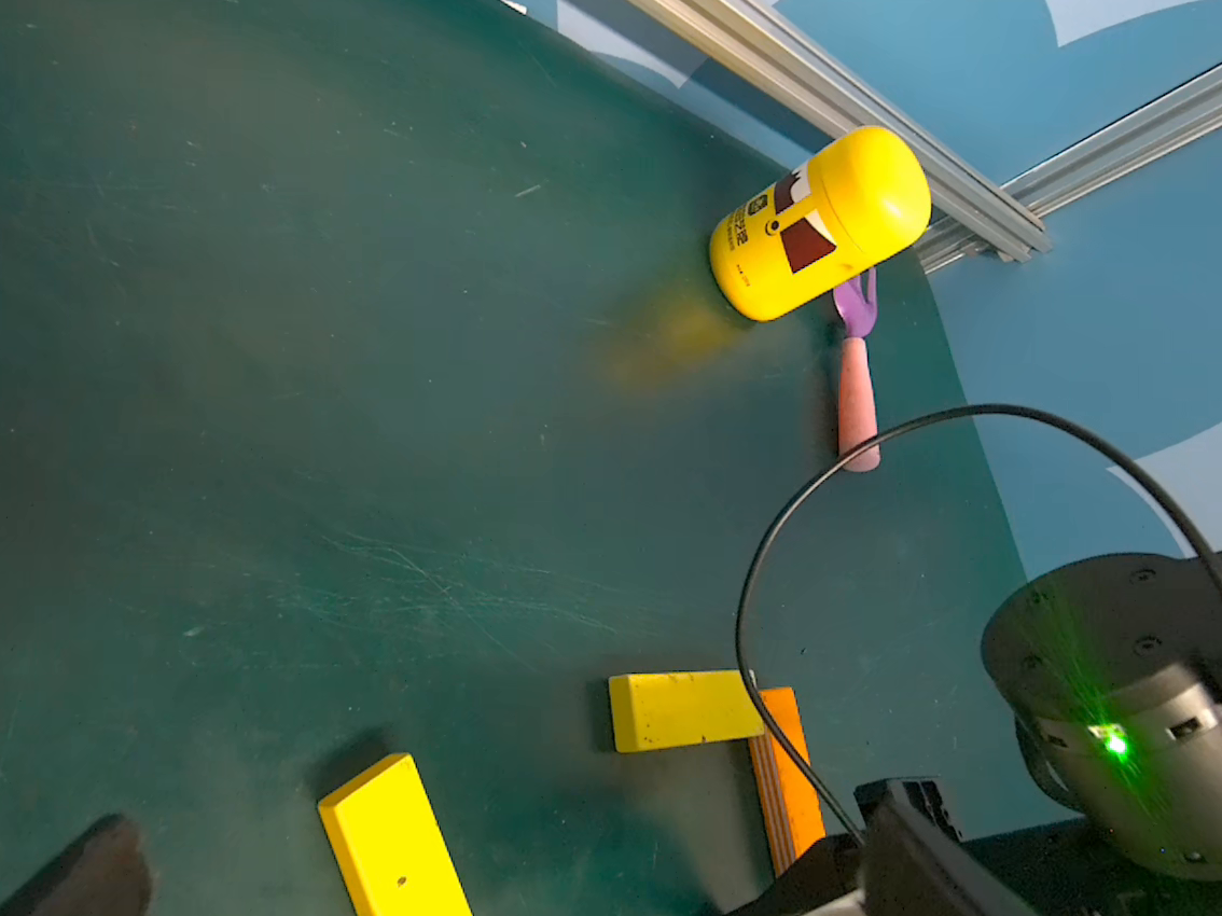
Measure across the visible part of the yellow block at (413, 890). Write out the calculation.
Real size: about 3.1 cm
Opposite edges: (357, 912), (456, 874)
Size in pixels = sqrt((456 - 357)^2 + (912 - 874)^2) = 106 px
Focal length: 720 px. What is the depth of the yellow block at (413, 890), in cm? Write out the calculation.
Distance from the camera = focal length * real size / size in pixels = 720 * 3.1 / 106 = 21.1 cm
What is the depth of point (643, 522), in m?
0.35
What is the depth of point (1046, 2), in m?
0.48
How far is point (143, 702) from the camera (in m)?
0.20
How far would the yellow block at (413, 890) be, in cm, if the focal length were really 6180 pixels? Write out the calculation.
Distance from the camera = focal length * real size / size in pixels = 6180 * 3.1 / 106 = 180.7 cm
